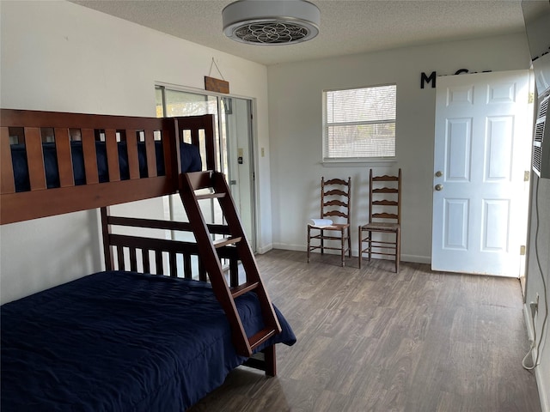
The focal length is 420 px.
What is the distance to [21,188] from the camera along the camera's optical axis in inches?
59.9

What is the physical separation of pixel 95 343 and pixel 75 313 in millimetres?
444

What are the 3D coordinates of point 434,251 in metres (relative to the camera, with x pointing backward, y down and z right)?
(-4.28, 0.47, 1.63)

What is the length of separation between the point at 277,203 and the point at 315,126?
1.10 m

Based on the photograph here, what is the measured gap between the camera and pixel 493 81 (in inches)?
151

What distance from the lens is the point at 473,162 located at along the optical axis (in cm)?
404

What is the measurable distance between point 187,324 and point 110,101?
6.27 ft

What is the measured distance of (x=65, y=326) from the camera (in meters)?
2.09

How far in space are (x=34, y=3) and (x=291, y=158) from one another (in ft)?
10.5

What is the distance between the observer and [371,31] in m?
3.73

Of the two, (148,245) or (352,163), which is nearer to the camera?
(148,245)

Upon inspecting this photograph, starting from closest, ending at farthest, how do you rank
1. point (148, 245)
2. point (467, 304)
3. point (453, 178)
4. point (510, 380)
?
1. point (510, 380)
2. point (148, 245)
3. point (467, 304)
4. point (453, 178)

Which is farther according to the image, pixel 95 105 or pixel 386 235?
pixel 386 235

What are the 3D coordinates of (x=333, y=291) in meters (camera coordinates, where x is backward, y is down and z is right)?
(-3.83, 0.78, 0.54)

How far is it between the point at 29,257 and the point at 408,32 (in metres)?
3.56

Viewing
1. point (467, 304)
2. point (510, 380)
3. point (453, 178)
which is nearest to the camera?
point (510, 380)

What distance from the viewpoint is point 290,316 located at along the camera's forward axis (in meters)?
3.31

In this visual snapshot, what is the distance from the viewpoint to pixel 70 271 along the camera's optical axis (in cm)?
293

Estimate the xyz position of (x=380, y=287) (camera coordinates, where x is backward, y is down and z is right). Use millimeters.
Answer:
(-3912, 761, 986)

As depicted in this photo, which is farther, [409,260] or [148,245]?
[409,260]

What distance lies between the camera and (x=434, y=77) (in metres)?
4.30

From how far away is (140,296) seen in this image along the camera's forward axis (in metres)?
2.46

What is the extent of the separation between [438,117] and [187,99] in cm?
243
